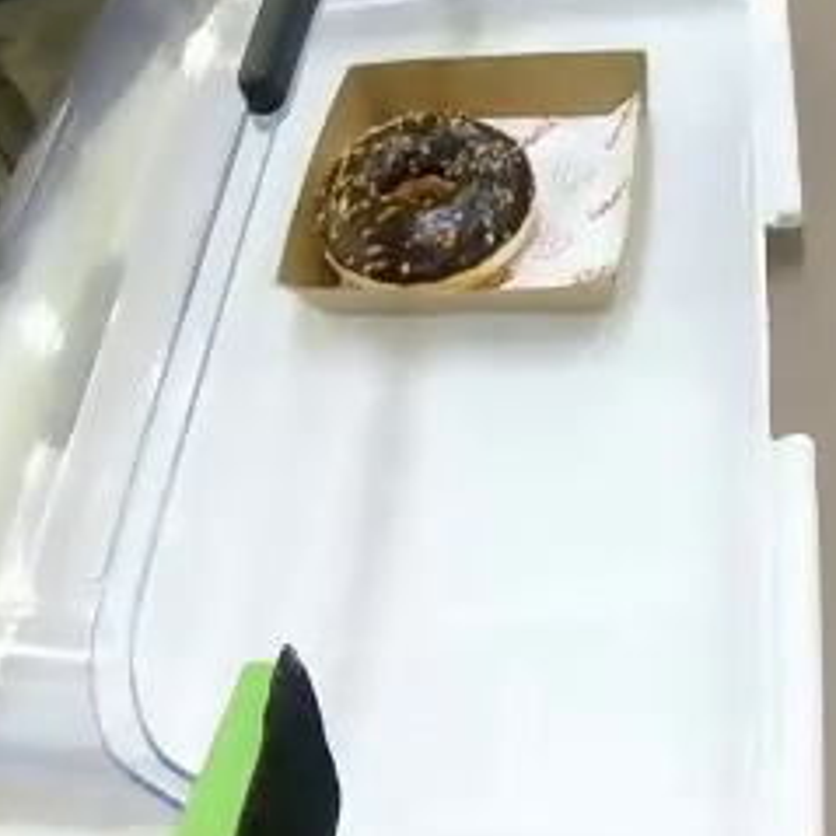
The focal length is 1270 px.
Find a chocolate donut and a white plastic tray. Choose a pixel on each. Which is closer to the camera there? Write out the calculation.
Chocolate donut: pixel (428, 197), depth: about 52.4 cm
White plastic tray: pixel (522, 529), depth: about 44.4 cm
Compare the depths: 44.4 < 52.4
Closer to the camera: white plastic tray
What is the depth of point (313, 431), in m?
0.490
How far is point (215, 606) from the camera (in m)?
0.449
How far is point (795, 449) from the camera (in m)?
0.423
